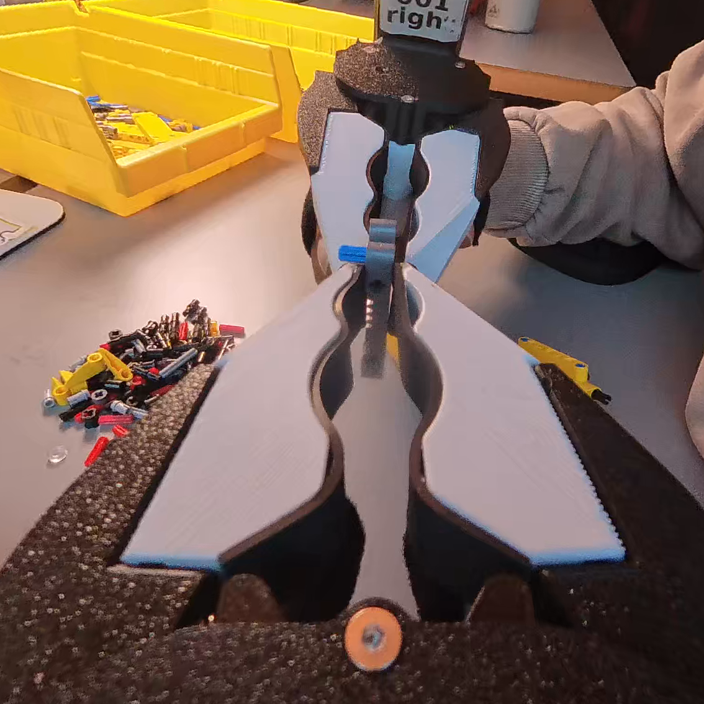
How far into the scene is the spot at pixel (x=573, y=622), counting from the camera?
around 0.058 m
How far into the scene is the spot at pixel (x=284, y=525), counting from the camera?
around 0.070 m
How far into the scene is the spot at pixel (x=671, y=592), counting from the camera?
around 0.059 m
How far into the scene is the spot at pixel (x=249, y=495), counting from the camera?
around 0.074 m
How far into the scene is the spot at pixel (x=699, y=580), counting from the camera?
around 0.060 m
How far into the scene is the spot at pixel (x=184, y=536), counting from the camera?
around 0.070 m
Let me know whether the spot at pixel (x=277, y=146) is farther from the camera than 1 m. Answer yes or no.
no
